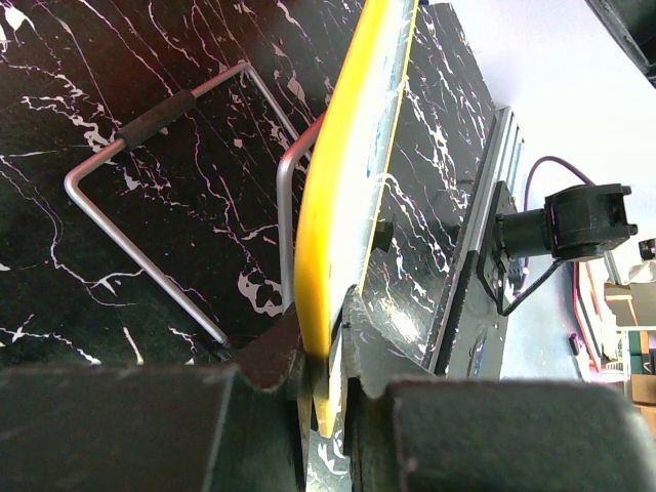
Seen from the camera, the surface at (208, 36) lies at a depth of 24.9 cm.
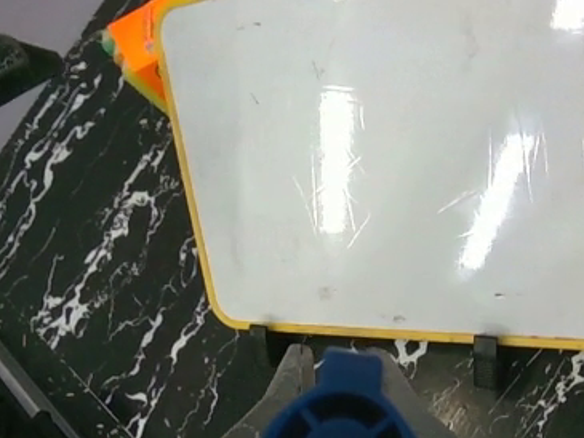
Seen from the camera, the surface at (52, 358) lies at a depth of 55.1 cm.
